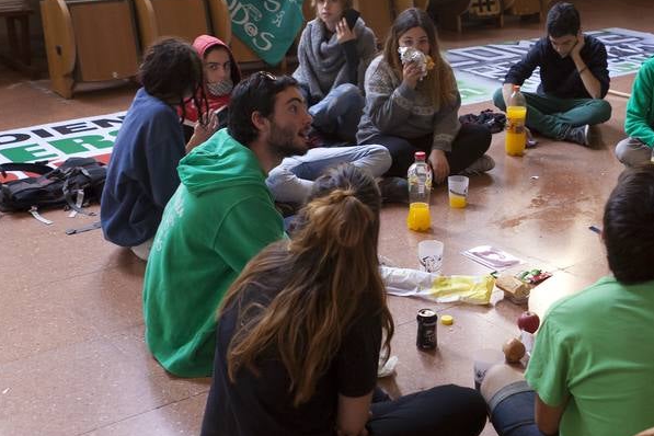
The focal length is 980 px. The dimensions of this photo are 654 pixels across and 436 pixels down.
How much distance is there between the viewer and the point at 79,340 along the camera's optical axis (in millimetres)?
3462

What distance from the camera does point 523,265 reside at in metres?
3.93

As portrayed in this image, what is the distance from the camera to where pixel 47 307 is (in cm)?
371

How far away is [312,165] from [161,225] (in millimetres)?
1553

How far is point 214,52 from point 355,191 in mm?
2407

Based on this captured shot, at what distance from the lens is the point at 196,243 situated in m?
3.00

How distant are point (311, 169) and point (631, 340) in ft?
8.87

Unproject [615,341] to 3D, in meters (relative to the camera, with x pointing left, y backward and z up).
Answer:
(-0.62, -2.07, -0.27)

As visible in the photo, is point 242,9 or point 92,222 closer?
point 92,222

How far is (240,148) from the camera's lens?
2.97m

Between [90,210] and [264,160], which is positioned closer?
[264,160]

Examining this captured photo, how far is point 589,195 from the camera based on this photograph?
4.74 metres

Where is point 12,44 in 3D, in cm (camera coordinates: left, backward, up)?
(227, -742, 128)

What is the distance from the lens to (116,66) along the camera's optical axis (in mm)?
6801

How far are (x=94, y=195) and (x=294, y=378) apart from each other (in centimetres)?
283

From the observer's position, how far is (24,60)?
738cm

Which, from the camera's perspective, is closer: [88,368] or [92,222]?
[88,368]

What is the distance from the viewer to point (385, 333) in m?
2.72

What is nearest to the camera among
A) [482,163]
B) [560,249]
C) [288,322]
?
[288,322]

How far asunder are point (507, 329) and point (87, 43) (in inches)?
166

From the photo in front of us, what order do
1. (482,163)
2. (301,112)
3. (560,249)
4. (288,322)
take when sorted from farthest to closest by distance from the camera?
(482,163) > (560,249) > (301,112) > (288,322)

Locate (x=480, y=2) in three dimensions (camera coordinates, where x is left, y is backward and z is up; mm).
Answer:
(-1442, -9023, 2030)

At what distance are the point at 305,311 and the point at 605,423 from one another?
0.69 m
